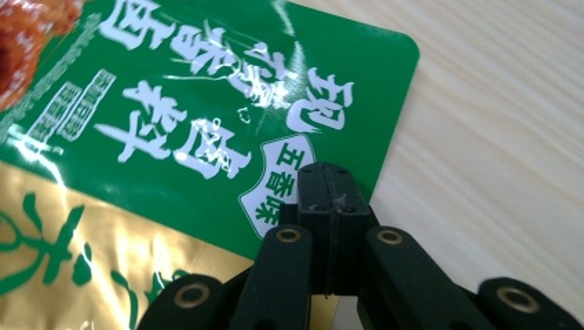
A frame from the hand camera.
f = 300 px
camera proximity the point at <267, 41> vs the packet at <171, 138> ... the packet at <171, 138>
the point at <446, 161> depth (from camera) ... 5.1 inches
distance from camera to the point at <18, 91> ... 4.8 inches
